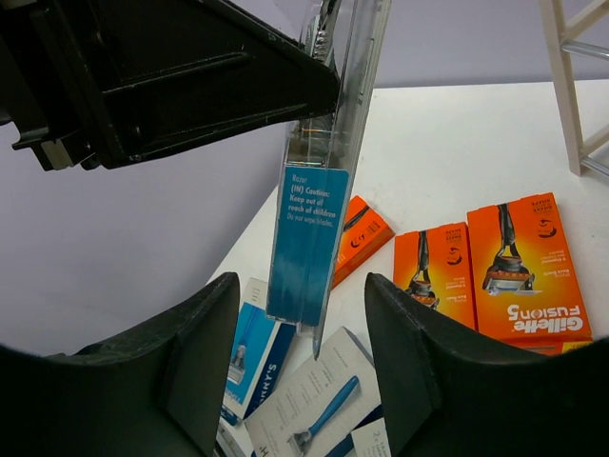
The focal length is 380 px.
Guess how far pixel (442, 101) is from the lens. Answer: About 0.68 m.
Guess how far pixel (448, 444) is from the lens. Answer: About 0.06 m.
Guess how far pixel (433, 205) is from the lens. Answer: About 0.56 m.
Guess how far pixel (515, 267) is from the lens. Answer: About 0.42 m.
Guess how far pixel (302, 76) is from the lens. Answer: About 0.13 m.
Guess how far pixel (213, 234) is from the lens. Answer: About 0.83 m.
